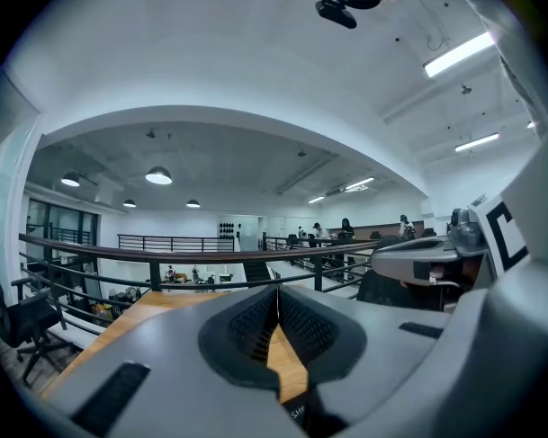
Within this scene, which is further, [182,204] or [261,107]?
[182,204]

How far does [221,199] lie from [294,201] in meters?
2.986

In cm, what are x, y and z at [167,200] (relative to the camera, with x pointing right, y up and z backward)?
(-387.1, 69.0, -425.9)

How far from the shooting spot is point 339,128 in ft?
4.866

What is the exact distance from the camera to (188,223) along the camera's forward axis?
4.669 metres

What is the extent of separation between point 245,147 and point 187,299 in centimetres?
326.2

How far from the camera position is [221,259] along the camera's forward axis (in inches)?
33.40

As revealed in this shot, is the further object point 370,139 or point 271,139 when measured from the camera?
point 271,139

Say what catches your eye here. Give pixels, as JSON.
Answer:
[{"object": "case", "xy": [300, 410]}]

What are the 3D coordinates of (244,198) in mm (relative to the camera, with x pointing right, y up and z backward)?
(-1171, 817, -5282)

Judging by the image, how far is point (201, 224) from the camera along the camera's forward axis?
485.6cm

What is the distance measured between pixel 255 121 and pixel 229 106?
273 millimetres

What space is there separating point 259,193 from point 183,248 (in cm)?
368.2

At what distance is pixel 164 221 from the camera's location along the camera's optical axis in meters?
4.287

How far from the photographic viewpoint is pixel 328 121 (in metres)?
1.409

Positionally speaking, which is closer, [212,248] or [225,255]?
[225,255]

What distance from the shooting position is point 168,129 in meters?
2.044

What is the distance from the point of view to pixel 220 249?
523.9 cm
